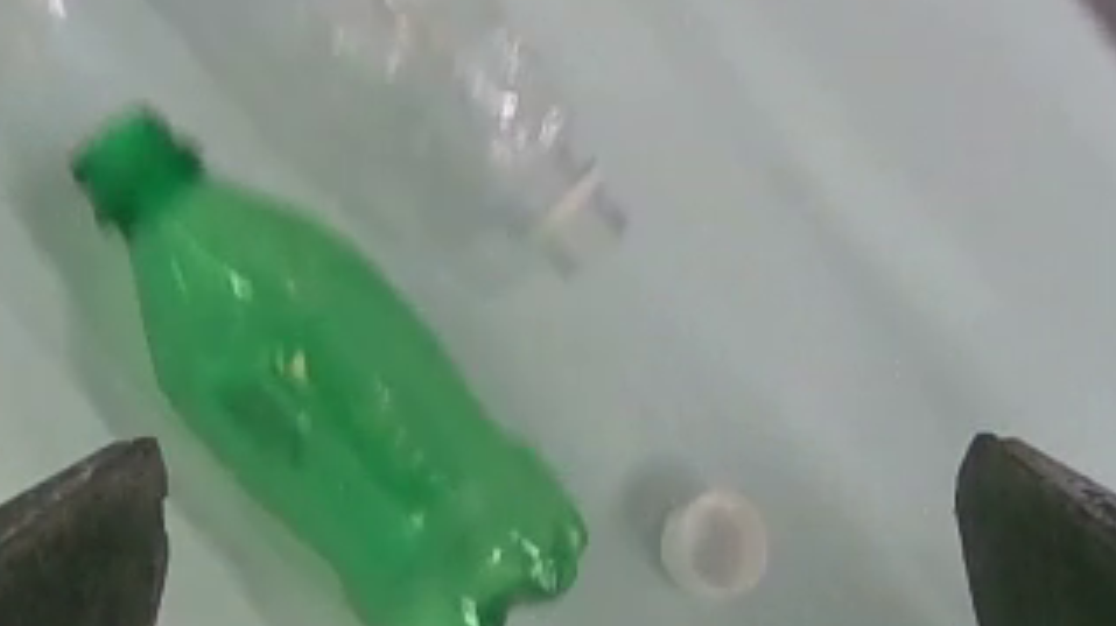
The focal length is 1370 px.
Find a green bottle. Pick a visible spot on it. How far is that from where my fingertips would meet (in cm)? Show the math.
Where the fingertips would meet: at (558, 480), depth ≈ 14.9 cm
Green bottle: at (295, 358), depth ≈ 33.3 cm
Ahead = object depth − fingertip depth = 33.3 − 14.9 = 18.4 cm
Right of the fingertips ≈ -6.6 cm
Down from the fingertips ≈ -0.8 cm
Straight-line distance = √(ahead² + right² + down²) = √(18.4² + (-6.6)² + (-0.8)²) = 19.6 cm
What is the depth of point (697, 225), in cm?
46.2
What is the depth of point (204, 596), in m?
0.34
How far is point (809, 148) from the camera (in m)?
0.50
